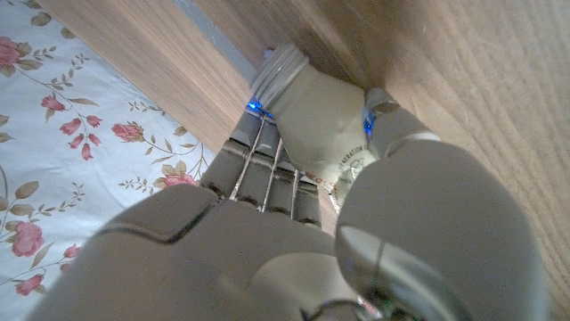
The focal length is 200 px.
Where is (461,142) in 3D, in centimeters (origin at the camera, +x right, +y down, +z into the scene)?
(11.3, -1.5, 12.9)

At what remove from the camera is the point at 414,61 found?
0.11 meters

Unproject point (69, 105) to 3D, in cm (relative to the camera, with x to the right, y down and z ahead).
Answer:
(-35.5, -9.2, 32.0)

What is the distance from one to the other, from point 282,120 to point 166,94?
28.7 cm

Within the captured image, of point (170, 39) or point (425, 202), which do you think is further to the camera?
point (170, 39)

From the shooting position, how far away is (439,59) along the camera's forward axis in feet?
0.34

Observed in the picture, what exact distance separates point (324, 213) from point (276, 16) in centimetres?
28.3

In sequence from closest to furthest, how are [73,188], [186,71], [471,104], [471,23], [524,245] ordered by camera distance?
[524,245], [471,23], [471,104], [186,71], [73,188]

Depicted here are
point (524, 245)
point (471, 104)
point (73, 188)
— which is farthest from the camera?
point (73, 188)

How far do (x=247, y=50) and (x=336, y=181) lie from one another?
0.409 feet

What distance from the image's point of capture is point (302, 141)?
0.11 meters

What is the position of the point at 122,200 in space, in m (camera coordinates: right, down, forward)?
(-0.282, 0.051, 0.336)

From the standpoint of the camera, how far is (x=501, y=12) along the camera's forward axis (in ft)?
0.27

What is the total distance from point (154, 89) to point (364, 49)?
0.33 m

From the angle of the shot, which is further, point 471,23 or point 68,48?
point 68,48

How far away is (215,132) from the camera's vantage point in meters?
0.33

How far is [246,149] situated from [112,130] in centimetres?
36.6

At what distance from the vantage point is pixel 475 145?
127mm

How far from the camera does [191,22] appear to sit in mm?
172

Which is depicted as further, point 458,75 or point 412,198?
point 458,75

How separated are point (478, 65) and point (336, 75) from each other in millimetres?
75

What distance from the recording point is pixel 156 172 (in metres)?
0.36

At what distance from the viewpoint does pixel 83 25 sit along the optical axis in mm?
277
